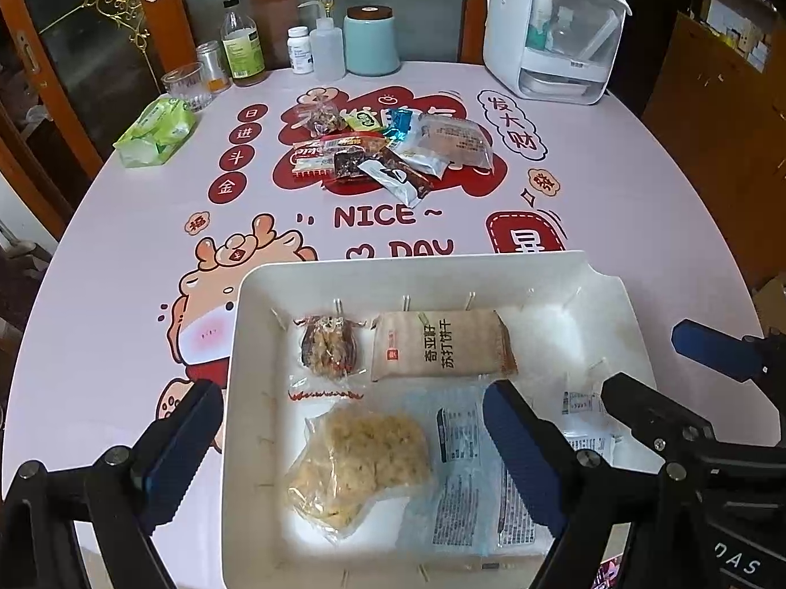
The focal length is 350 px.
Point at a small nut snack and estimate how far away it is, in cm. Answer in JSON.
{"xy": [329, 344], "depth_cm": 28.2}
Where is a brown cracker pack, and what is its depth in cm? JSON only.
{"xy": [443, 344], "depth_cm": 29.1}
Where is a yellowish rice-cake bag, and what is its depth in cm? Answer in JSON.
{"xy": [363, 461], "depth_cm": 20.8}
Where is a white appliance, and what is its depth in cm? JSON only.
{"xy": [552, 27], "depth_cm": 42.0}
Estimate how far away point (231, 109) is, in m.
0.563
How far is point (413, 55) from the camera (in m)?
0.663
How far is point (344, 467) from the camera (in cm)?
20.5
